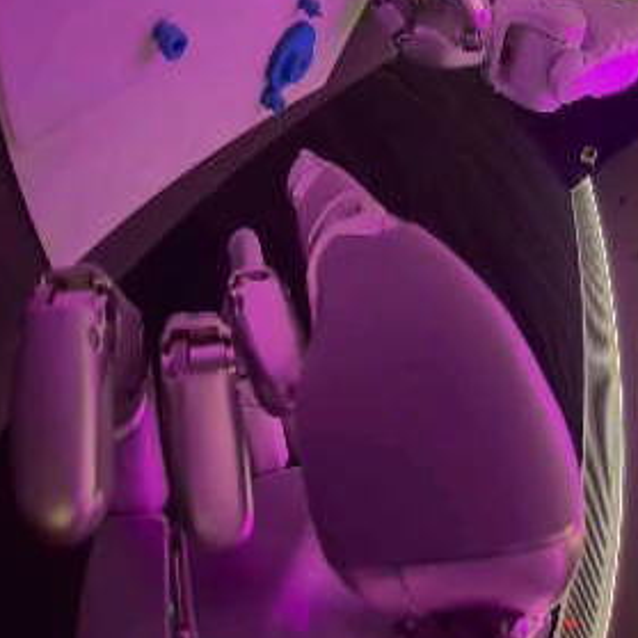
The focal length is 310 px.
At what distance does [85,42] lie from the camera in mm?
82

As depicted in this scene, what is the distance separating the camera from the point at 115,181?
17.3cm

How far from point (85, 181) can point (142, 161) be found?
0.158 ft

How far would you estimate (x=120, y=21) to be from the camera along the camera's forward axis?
8.9 cm

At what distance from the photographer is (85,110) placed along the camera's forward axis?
0.111 metres

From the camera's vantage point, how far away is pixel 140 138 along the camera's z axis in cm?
16.6

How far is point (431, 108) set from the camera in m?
1.282

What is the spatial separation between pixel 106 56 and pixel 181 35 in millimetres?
35

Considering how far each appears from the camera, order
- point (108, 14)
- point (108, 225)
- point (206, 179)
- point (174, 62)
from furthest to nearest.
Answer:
point (206, 179) → point (108, 225) → point (174, 62) → point (108, 14)

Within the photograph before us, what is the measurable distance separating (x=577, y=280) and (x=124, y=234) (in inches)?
88.22

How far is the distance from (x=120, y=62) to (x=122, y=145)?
0.056 metres

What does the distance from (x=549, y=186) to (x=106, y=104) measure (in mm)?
2546

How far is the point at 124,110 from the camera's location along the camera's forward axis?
136mm

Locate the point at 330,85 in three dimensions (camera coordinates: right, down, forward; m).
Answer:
(0.016, -0.301, 0.440)

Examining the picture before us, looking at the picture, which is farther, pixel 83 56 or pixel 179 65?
pixel 179 65

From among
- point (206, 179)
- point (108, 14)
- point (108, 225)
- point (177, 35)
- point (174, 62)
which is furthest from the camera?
point (206, 179)

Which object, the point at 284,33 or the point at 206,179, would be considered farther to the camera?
the point at 206,179

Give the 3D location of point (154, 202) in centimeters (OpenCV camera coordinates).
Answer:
(-15.4, -8.3, 25.4)

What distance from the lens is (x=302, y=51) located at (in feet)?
0.797

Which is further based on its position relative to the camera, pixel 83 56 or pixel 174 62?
pixel 174 62

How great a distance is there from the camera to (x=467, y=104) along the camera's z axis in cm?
150.1

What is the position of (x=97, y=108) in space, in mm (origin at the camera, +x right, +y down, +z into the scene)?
(-113, -81, 117)

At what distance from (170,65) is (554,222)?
221.2 centimetres
